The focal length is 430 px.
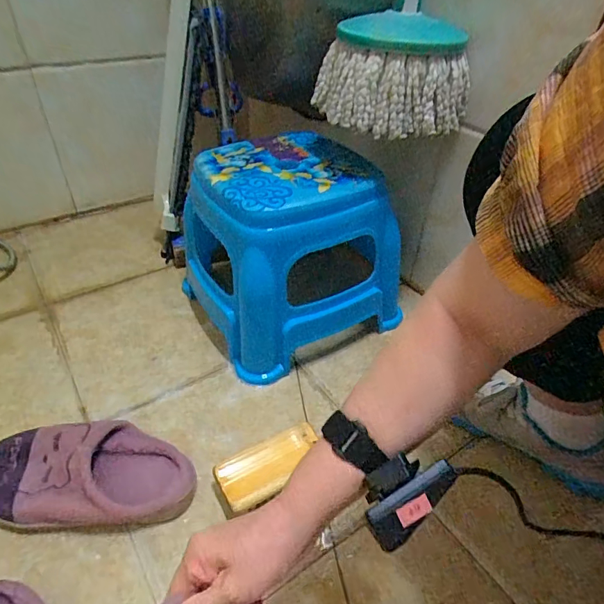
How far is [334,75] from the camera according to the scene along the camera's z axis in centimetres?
54.0

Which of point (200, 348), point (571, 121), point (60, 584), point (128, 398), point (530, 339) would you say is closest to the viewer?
point (571, 121)

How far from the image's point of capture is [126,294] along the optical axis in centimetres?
77.0

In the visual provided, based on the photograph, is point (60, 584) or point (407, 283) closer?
point (60, 584)

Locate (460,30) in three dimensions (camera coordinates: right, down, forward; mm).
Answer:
(187, -321, 512)

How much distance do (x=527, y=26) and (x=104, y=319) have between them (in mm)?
716

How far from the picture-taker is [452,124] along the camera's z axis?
547mm

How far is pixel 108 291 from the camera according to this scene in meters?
0.78

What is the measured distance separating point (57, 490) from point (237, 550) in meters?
0.28

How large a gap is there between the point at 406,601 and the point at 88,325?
0.59m

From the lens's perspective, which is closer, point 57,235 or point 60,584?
point 60,584

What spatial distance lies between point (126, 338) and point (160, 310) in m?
0.08

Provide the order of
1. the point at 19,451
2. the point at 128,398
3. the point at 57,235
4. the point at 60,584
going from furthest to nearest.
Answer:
the point at 57,235 → the point at 128,398 → the point at 19,451 → the point at 60,584

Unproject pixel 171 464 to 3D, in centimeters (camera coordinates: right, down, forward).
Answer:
(-15.1, 18.9, 50.4)

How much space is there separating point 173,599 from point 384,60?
54.7 cm

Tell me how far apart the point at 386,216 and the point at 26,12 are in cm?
68.3

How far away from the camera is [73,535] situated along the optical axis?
1.541ft

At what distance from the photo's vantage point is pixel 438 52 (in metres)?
0.49

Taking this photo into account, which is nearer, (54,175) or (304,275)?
(304,275)

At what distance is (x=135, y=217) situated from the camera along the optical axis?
99.3 centimetres

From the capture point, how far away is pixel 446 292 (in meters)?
0.31

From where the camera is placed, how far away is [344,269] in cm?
61.1

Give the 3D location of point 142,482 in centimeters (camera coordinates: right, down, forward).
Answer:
(-17.7, 20.1, 48.2)
